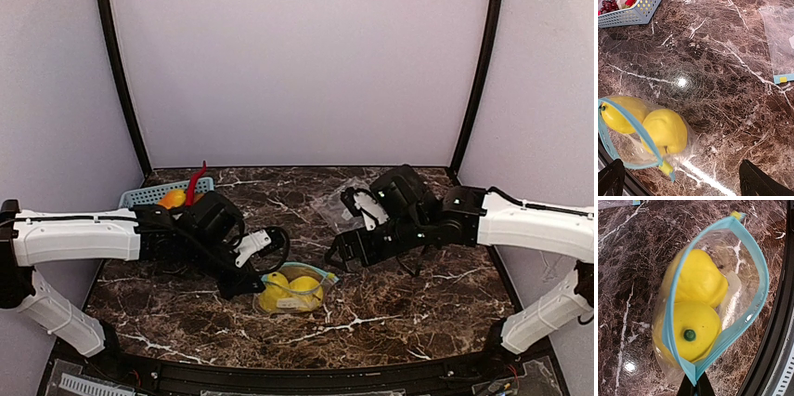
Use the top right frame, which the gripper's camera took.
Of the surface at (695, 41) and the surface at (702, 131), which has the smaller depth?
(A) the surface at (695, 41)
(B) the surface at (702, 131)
(B) the surface at (702, 131)
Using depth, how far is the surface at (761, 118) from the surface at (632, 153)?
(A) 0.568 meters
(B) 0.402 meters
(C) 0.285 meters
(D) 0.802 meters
(C) 0.285 meters
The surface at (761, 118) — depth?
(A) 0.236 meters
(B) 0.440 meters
(A) 0.236 meters
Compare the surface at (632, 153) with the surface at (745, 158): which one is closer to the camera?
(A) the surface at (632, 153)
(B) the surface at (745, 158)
(B) the surface at (745, 158)
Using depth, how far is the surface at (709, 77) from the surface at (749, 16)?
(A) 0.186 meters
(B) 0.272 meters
(A) 0.186 meters
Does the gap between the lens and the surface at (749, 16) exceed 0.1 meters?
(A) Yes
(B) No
(A) Yes
